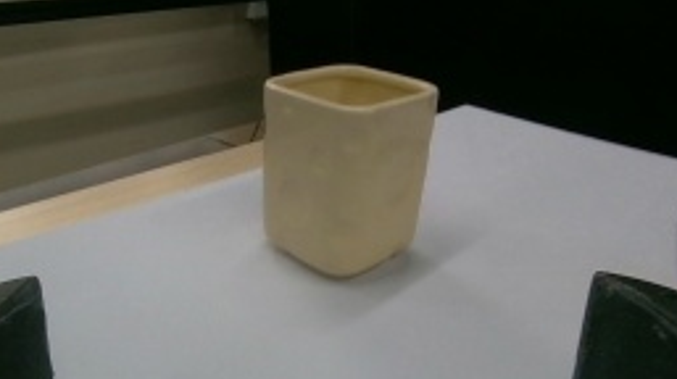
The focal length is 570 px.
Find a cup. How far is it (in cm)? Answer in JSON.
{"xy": [351, 114], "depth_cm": 29.3}
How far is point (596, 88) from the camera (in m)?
0.870
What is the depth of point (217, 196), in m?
0.456
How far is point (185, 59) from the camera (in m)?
1.680
